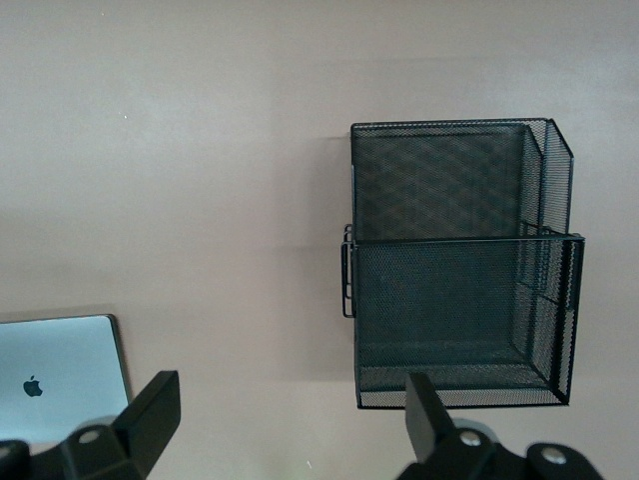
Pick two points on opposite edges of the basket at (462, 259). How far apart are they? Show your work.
Actual span ≈ 36.9 cm
Opposite edges: (460, 121), (466, 407)
Apparent span = √((466 − 460)² + (407 − 121)²) = 286 px
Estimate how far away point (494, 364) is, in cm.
53.9
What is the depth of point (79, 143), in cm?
55.8
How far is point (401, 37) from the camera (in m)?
0.52
